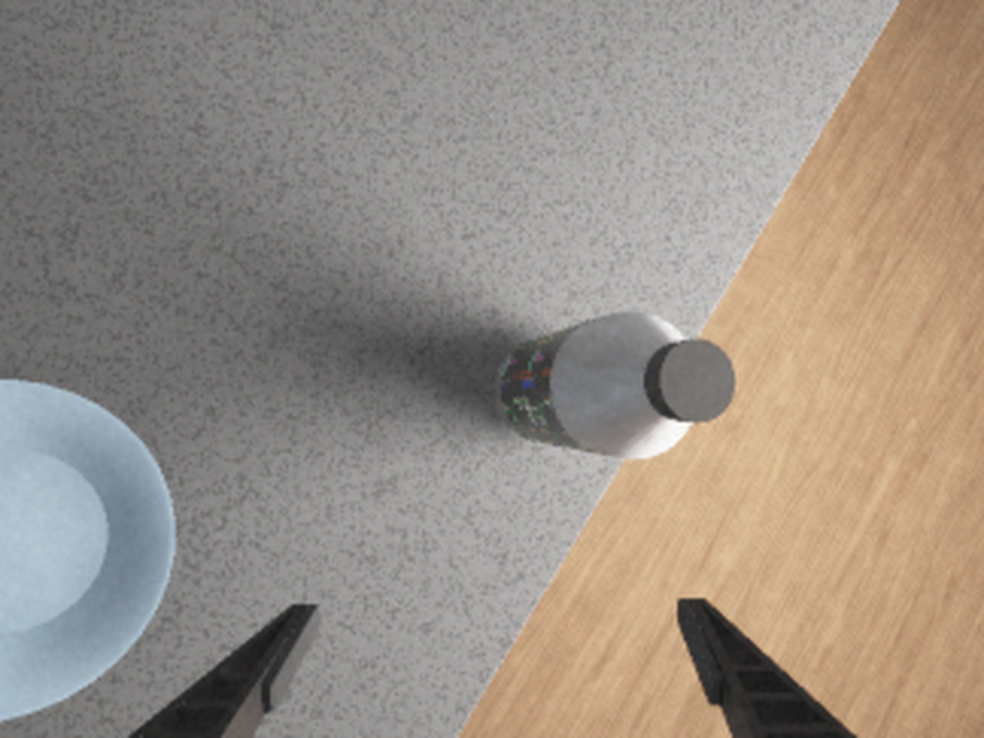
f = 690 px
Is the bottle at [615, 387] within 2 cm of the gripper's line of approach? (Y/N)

N

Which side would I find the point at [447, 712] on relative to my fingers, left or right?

Relative to the gripper, the point at [447, 712] is on the left.

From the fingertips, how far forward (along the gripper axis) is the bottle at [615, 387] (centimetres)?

Only counting the approach direction, the bottle at [615, 387] is forward of the fingertip plane by 12.3 cm.

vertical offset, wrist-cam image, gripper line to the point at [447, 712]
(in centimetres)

To bring the jaws onto the point at [447, 712] vertically in the wrist view, the gripper should travel 18.1 cm down.

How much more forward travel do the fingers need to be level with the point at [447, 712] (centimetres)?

Along the gripper's pointing direction, the point at [447, 712] lies ahead of the fingertips by 21.0 cm.

